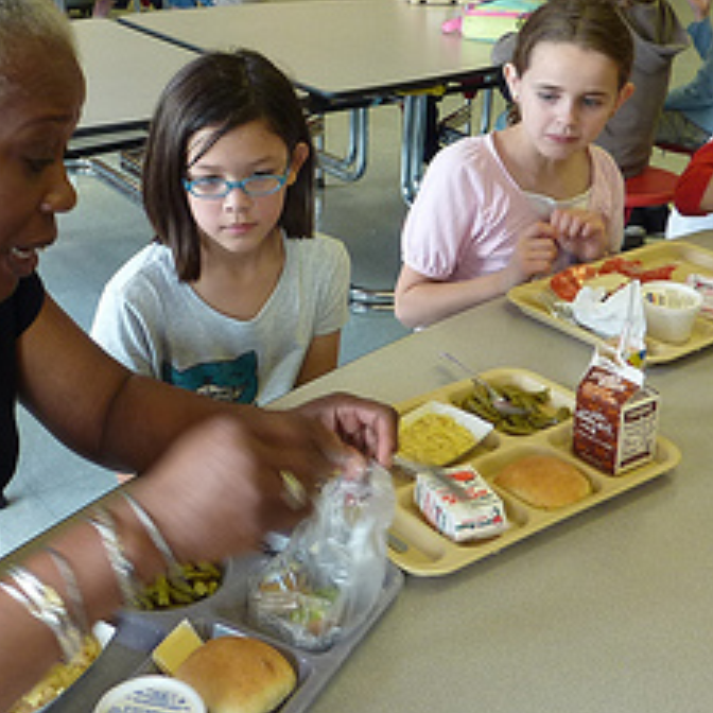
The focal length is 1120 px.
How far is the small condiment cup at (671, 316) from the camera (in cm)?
172.7
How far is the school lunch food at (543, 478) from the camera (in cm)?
136.1
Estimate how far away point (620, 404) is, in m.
1.388
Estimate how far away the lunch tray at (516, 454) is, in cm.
135.0
